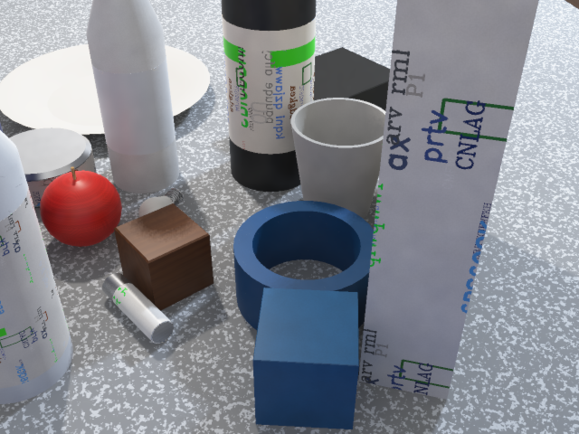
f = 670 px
Operator: Is the spot at (x=415, y=294) nearer to the camera than the spot at (x=8, y=124), or the other way round?
Robot: the spot at (x=415, y=294)
Operator: Which of the block seen at (x=307, y=358) and the cup seen at (x=339, y=165) is at the greater distance from the camera?
Robot: the cup
Operator: How far is the cup seen at (x=339, y=165) to the block seen at (x=307, y=358)? Roughly is fine.
Robot: approx. 188 mm
Operator: depth of the spot at (x=122, y=187)
Roughly is fine.
Robot: approx. 602 mm
Operator: Tell me: the spot at (x=373, y=4) or the spot at (x=331, y=333), which is nearer the camera?
Robot: the spot at (x=331, y=333)
Operator: How far into the scene is the spot at (x=67, y=393), counting from the camera? Roughly is fine.
Robot: approx. 425 mm
Operator: i need the depth for the spot at (x=144, y=108)
Roughly is fine.
Robot: approx. 551 mm
